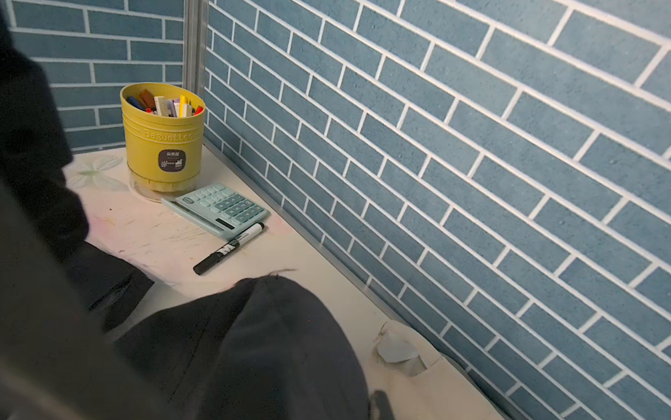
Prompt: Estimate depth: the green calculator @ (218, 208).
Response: Maybe 61.4 centimetres.

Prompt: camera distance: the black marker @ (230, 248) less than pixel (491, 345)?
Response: no

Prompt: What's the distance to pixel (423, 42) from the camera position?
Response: That's 43.9 centimetres.

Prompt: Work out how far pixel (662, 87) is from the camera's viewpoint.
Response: Roughly 30.2 centimetres from the viewpoint.

